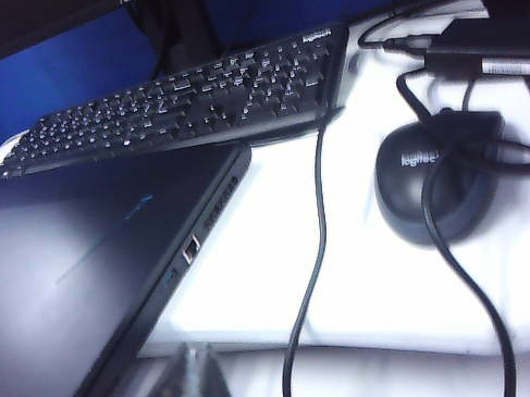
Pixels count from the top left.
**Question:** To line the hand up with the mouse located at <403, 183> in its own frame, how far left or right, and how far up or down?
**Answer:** Right 3.5 inches / down 2.4 inches

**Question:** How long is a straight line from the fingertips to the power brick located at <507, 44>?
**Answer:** Approx. 13.1 inches

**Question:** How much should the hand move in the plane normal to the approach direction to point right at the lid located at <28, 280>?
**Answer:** Left 5.4 inches / down 6.4 inches

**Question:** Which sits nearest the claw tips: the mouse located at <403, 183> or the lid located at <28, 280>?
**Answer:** The mouse

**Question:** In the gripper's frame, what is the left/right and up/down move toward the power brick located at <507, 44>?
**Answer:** Right 7.3 inches / down 1.2 inches

